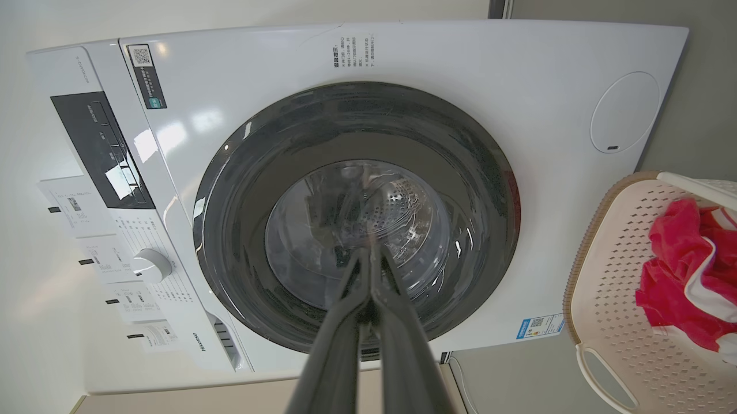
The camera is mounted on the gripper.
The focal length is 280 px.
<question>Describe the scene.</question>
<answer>A white front-loading washing machine with a dark round door appears turned on its side in the view, with its control panel at the left. A pale laundry basket holding red and white fabric sits at the right. Dark gripper fingers reach in from the bottom edge.</answer>
<question>Camera distance of the point at (610, 33)?</question>
<answer>roughly 31.9 centimetres</answer>
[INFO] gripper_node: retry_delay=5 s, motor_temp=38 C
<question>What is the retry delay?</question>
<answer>5 s</answer>
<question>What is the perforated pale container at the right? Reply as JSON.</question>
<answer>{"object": "laundry basket"}</answer>
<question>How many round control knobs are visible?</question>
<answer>One knob</answer>
